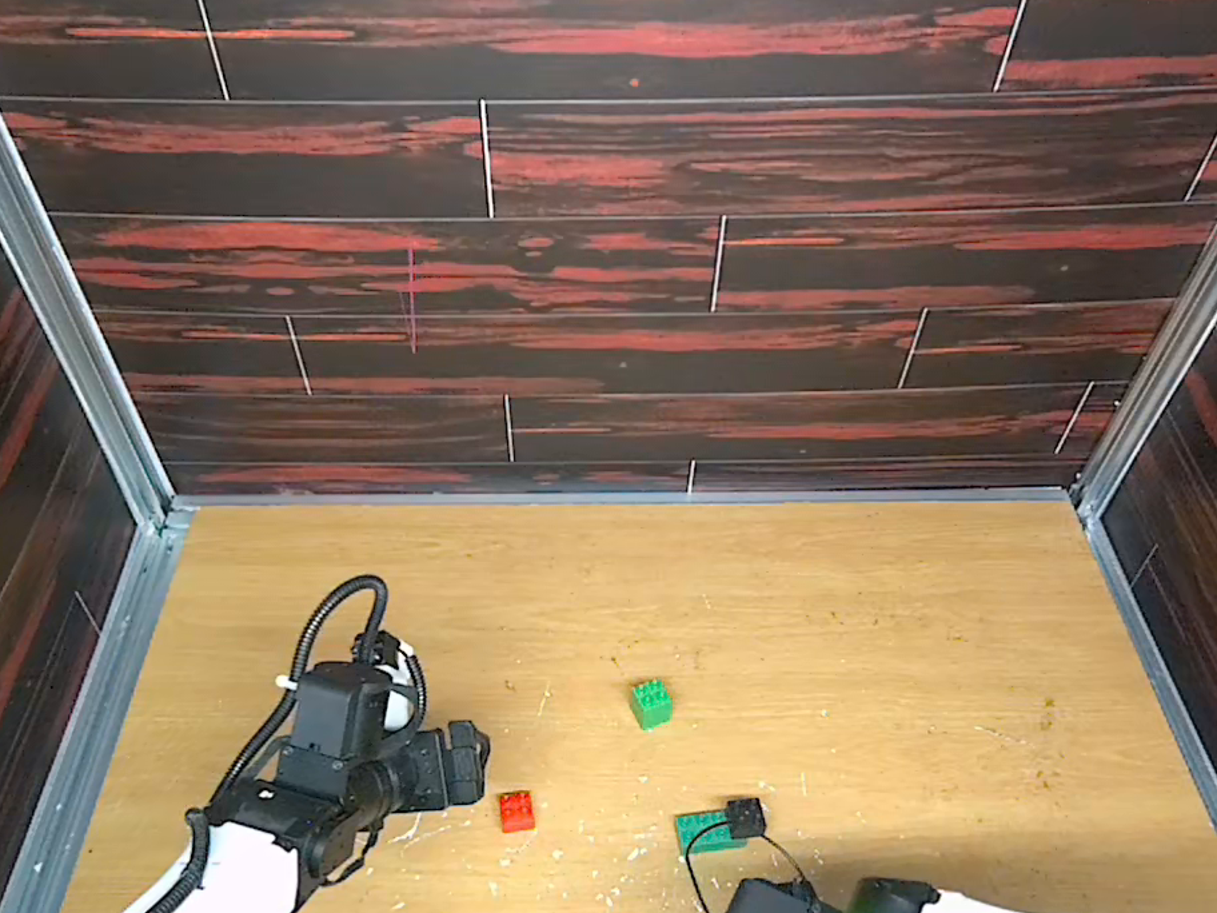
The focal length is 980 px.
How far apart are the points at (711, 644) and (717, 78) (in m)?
0.56
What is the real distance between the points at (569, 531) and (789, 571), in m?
0.27
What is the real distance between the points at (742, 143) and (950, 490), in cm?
53.1
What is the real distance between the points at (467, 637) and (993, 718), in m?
0.57
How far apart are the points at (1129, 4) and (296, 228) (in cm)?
75.9
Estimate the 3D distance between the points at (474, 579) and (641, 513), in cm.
22.8
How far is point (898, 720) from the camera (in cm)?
102.6
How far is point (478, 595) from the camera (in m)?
1.14
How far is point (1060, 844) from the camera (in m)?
0.94
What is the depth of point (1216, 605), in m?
1.02
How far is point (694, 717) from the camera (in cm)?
102.6
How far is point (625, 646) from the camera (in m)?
1.08
